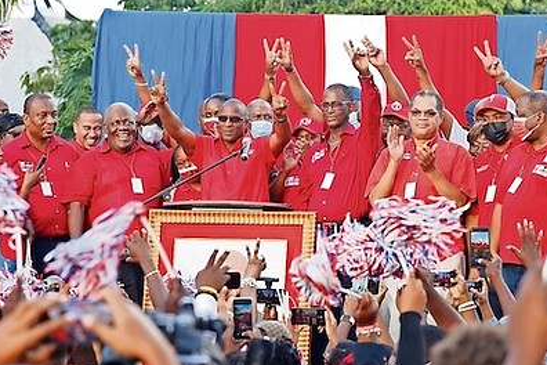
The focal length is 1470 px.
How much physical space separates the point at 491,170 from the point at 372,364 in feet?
20.0

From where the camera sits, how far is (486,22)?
60.9ft

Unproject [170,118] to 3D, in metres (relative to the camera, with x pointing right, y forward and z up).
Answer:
(-0.81, 11.51, 0.51)

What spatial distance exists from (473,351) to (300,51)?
15.7m

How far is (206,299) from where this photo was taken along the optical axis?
17.7 feet

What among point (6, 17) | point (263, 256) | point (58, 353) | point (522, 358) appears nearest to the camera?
point (522, 358)

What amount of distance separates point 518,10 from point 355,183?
32.2 metres

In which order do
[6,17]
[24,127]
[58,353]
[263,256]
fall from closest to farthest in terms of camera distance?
[58,353] < [263,256] < [24,127] < [6,17]

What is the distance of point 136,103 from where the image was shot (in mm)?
18811

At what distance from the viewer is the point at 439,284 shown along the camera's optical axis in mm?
7796

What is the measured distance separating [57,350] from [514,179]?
765 centimetres

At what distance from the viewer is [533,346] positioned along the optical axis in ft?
9.12

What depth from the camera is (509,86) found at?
12.0 metres

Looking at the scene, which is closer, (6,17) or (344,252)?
(344,252)

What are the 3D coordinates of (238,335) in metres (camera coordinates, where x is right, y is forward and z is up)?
(-0.17, 7.14, -0.74)

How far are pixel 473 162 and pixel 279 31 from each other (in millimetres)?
8162

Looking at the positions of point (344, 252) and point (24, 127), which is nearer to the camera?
point (344, 252)

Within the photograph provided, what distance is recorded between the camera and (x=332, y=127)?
38.2 feet

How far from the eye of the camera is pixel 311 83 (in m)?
18.7

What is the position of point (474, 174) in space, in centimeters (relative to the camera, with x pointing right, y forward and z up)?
(148, 1088, 6)

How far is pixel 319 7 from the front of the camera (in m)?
41.6

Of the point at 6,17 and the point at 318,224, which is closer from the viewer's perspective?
the point at 318,224

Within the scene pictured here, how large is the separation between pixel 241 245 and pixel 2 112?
12.1ft
